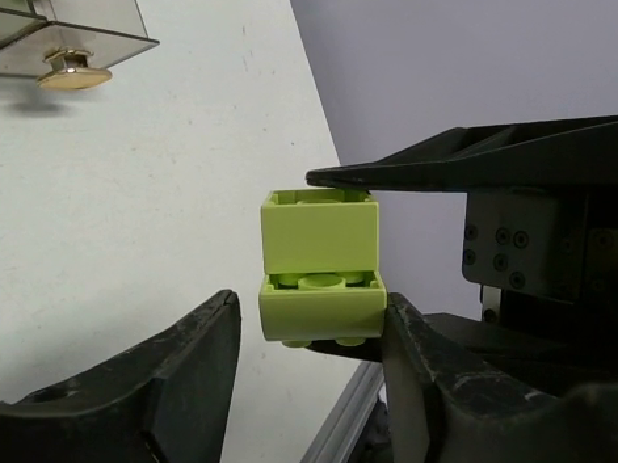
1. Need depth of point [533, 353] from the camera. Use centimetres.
14.8 centimetres
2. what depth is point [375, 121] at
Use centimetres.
75.3 centimetres
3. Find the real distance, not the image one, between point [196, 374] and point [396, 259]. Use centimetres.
70.4 centimetres
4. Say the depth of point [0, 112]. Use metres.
0.279 metres
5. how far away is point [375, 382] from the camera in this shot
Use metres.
0.662 metres
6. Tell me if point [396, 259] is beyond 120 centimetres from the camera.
No
